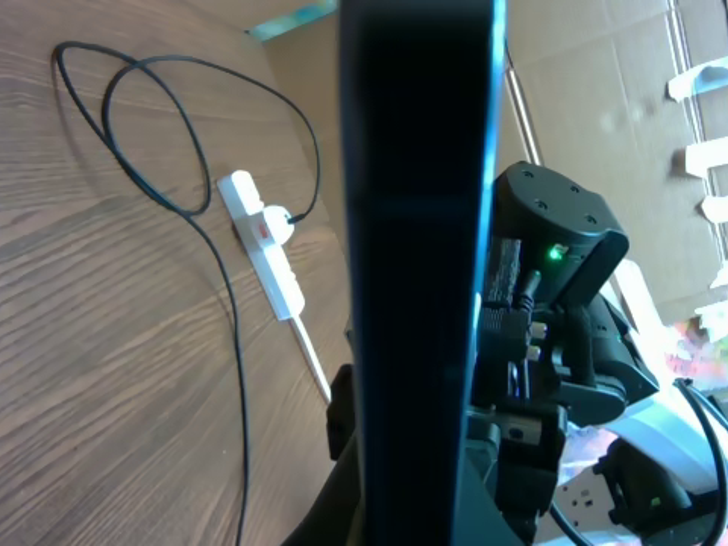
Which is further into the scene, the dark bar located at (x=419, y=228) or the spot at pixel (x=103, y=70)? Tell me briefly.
Farther: the spot at pixel (x=103, y=70)

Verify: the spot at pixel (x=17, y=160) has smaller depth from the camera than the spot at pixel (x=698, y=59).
Yes.

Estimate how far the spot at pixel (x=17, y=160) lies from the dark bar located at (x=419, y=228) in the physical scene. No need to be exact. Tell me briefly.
That's roughly 44 cm.

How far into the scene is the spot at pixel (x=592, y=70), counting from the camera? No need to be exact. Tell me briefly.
89 cm.

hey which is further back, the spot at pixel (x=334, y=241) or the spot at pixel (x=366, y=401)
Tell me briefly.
I'd go with the spot at pixel (x=334, y=241).

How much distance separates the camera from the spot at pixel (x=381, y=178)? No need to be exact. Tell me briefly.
Its depth is about 4 cm.

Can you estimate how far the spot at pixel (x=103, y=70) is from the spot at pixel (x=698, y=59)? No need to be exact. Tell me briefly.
Looks like 95 cm.

